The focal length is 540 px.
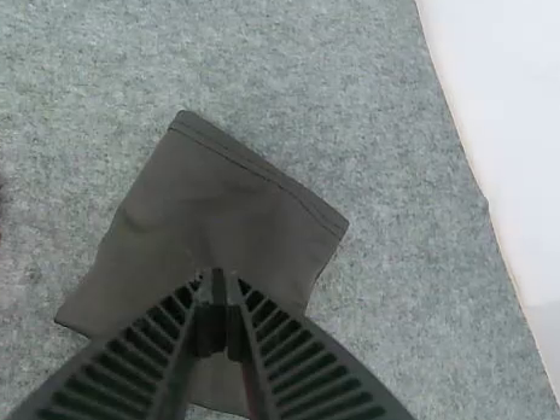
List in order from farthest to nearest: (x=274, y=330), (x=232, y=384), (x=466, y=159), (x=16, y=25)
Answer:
(x=466, y=159) > (x=16, y=25) > (x=232, y=384) > (x=274, y=330)

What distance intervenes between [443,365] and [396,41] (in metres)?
0.304

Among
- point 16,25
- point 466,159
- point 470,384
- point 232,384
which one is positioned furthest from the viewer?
point 466,159

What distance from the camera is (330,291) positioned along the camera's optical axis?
0.420m

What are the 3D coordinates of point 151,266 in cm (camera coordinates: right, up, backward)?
(-8.4, -3.6, -35.2)

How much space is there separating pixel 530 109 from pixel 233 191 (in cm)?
26.0

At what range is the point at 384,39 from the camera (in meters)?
0.529

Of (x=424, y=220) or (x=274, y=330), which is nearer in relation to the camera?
(x=274, y=330)

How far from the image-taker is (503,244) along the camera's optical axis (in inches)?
19.74

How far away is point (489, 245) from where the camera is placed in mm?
497

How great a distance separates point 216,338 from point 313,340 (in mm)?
29

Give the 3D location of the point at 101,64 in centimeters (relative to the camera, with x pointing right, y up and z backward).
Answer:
(-13.4, 10.9, -40.4)

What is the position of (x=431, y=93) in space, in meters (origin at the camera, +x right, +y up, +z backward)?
(0.147, 0.113, -0.530)

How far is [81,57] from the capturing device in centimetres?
39.9

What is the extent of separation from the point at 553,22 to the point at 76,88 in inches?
14.39

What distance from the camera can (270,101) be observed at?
454 millimetres

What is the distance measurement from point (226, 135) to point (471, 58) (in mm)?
255

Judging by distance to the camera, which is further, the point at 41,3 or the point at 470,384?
the point at 470,384

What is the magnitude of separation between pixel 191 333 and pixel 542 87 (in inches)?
16.49

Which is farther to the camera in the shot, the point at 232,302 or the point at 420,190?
the point at 420,190

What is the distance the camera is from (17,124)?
36.4cm

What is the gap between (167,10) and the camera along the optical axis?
0.442 m

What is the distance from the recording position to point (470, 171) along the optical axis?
1.694 ft
